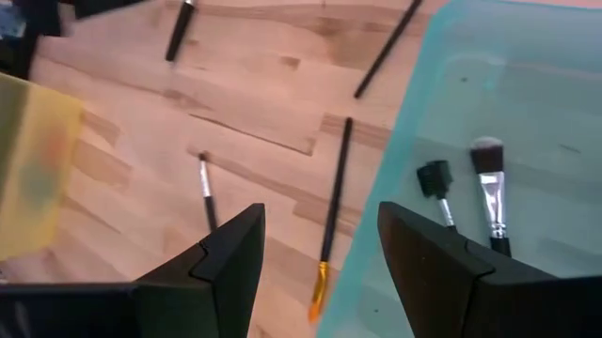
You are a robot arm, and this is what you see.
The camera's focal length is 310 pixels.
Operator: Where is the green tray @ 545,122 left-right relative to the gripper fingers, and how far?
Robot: 16.2 centimetres right
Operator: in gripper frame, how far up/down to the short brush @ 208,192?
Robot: 8.9 centimetres down
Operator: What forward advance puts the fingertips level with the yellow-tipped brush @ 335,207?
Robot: 14.8 centimetres
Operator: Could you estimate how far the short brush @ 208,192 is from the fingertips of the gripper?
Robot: 25.5 centimetres
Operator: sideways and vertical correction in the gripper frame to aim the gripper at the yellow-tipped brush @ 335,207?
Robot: 2.1 centimetres right, then 7.4 centimetres down
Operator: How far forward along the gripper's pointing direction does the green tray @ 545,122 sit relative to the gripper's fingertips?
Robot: 11.5 centimetres
